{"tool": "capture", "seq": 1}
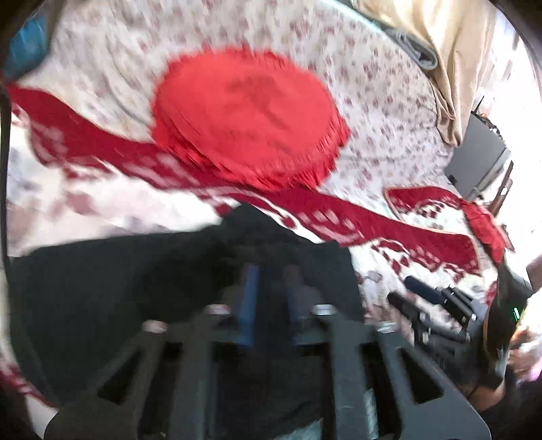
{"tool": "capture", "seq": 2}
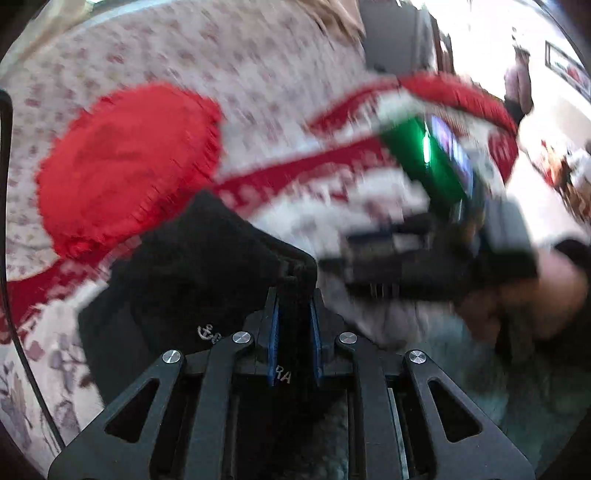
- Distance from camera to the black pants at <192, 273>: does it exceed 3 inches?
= yes
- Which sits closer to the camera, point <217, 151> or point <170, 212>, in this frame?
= point <170, 212>
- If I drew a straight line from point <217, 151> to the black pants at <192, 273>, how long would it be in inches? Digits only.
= 11.8
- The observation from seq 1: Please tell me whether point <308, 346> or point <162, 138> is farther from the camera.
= point <162, 138>
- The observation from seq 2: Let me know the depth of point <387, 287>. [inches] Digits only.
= 5.2
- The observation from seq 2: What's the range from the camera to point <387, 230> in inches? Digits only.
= 8.2
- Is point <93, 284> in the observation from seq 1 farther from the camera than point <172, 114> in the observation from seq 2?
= no
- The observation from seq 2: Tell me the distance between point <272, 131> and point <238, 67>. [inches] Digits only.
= 8.8
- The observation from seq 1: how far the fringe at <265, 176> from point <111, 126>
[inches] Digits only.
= 13.5
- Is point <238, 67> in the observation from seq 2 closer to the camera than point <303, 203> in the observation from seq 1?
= no
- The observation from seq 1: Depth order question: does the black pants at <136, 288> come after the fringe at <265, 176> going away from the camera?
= no
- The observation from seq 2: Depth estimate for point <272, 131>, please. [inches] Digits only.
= 21.3
